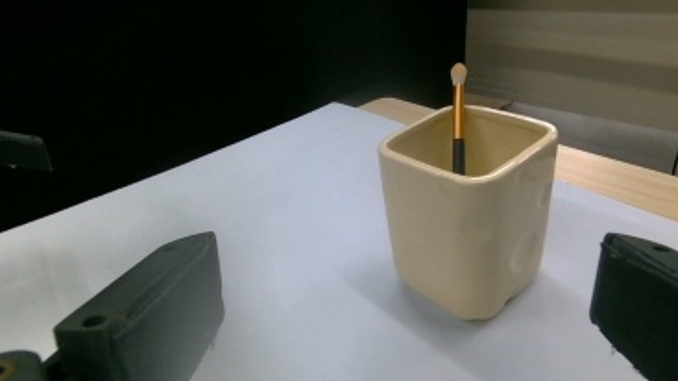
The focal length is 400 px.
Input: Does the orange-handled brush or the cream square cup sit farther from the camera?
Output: The orange-handled brush.
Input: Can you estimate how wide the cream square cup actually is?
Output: 9.7 cm.
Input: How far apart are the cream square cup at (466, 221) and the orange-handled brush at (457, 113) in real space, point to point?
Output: 9.0 cm.
